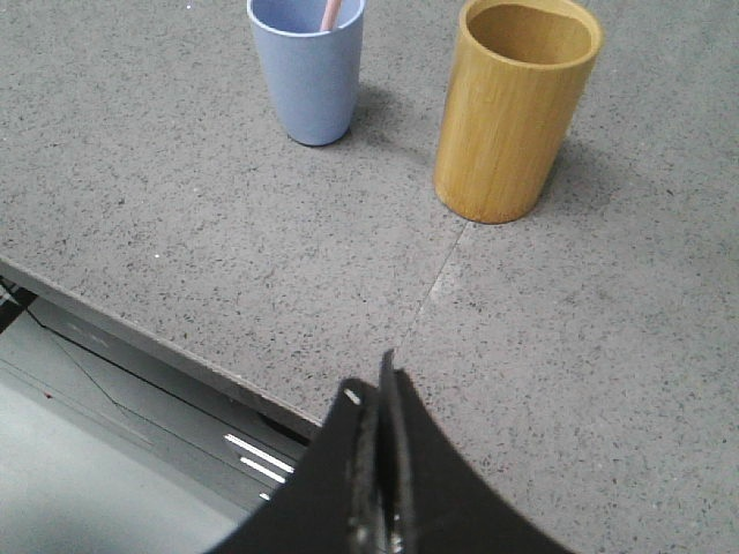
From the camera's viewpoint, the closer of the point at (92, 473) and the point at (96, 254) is the point at (96, 254).
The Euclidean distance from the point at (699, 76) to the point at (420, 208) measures 30.2 cm.
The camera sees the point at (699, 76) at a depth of 51.3 cm.
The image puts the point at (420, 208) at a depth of 41.9 cm.
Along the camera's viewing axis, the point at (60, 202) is 41.8 cm out.
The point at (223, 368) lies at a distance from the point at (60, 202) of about 18.9 cm.
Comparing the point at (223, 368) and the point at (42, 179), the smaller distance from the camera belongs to the point at (223, 368).
